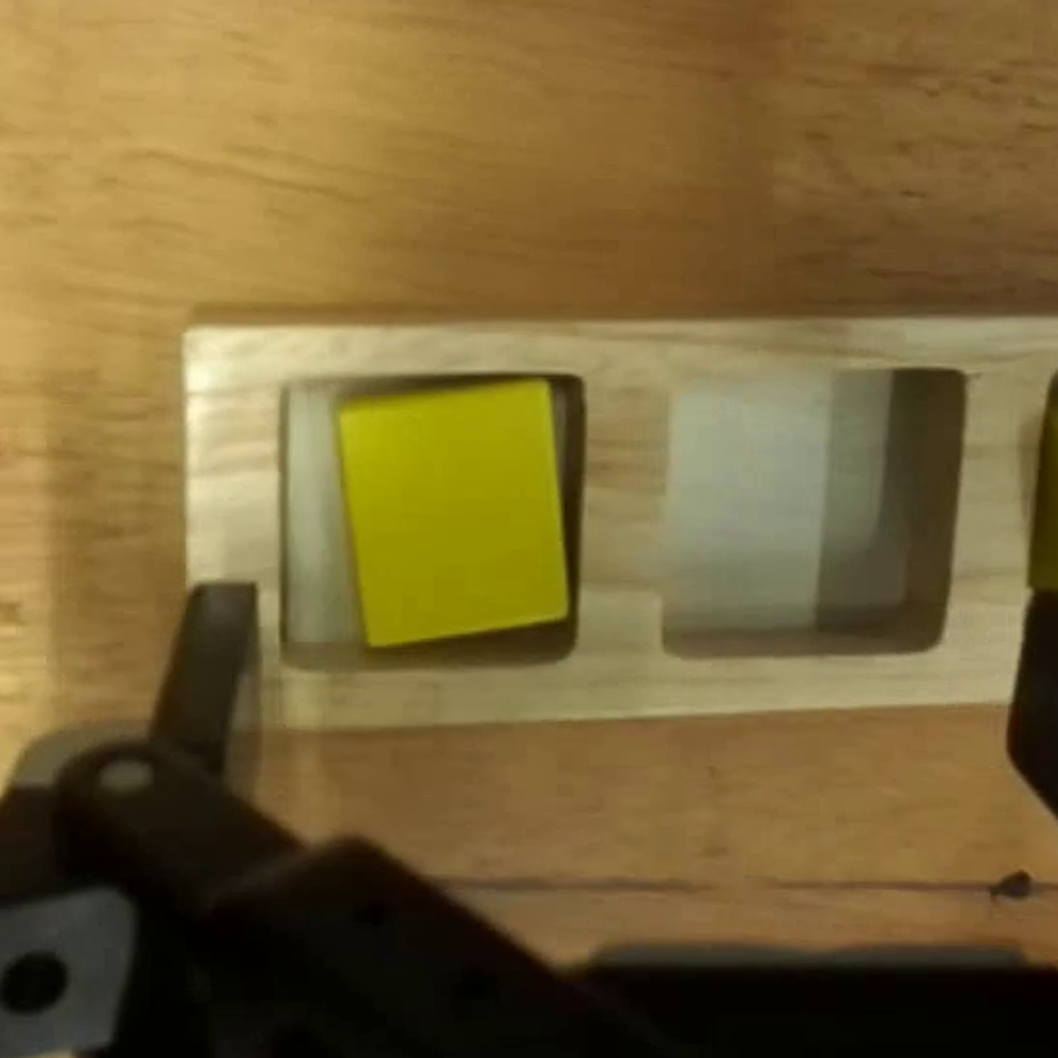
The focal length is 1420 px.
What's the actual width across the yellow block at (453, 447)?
Maybe 2.6 centimetres.
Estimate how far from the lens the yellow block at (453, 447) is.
Its depth is about 17.3 centimetres.
